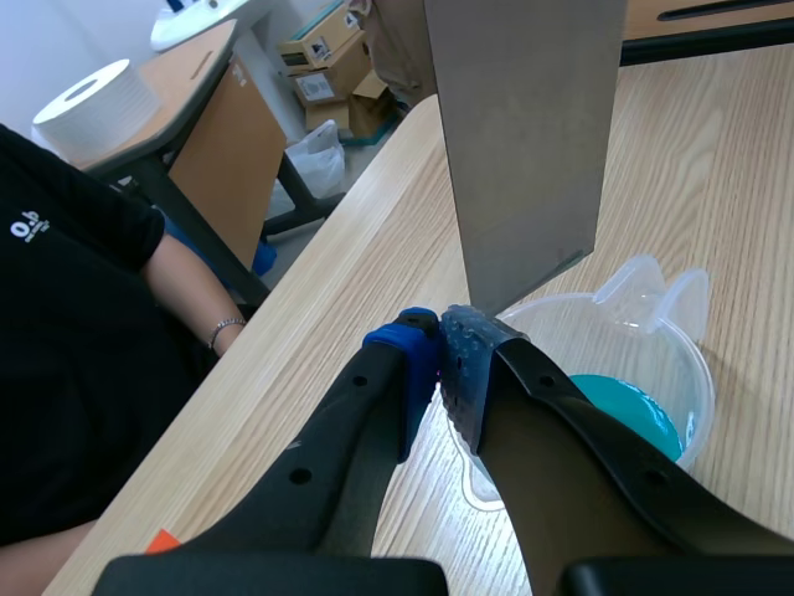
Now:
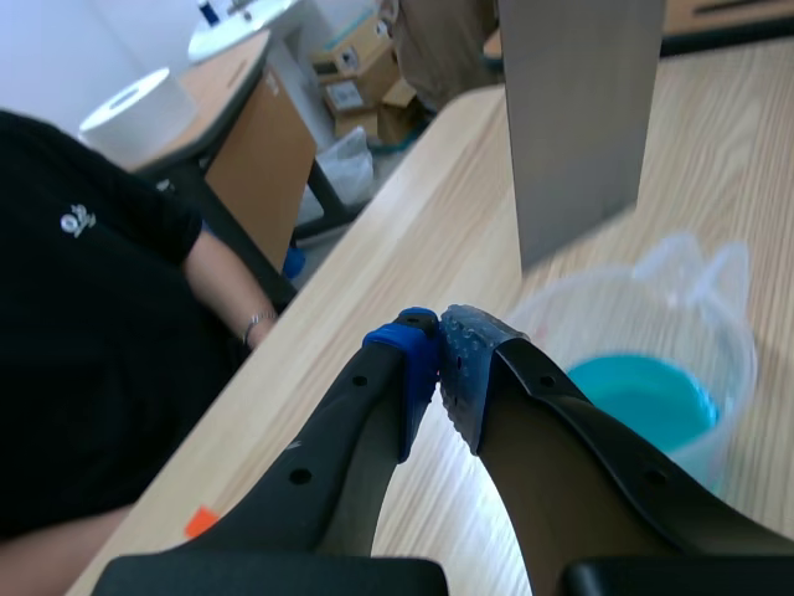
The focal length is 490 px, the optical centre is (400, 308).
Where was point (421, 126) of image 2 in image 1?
[393, 118]
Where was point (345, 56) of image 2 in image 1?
[315, 47]
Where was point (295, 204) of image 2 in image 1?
[265, 199]
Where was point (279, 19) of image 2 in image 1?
[246, 7]
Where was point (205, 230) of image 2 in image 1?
[168, 233]
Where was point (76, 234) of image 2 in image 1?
[27, 238]
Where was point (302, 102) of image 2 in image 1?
[271, 93]
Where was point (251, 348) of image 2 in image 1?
[219, 354]
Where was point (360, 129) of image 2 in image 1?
[331, 122]
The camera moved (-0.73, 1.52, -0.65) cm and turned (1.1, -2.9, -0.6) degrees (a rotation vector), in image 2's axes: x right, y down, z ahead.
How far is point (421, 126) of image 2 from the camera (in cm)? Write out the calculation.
In image 1: (393, 118)
Lens distortion: small
Without the rotation = (393, 118) rotated by (-1.1, 2.9, 0.6) degrees = (420, 129)
Parallax in y = 129 - 126 = 3 px, too small to triangulate
Depth by eye ≈ 202.2 cm
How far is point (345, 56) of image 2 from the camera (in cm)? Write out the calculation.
In image 1: (315, 47)
Lens distortion: small
Without the rotation = (315, 47) rotated by (-1.1, 2.9, 0.6) degrees = (344, 60)
Parallax in y = 60 - 56 = 4 px, too small to triangulate
Depth by eye ≈ 179.4 cm
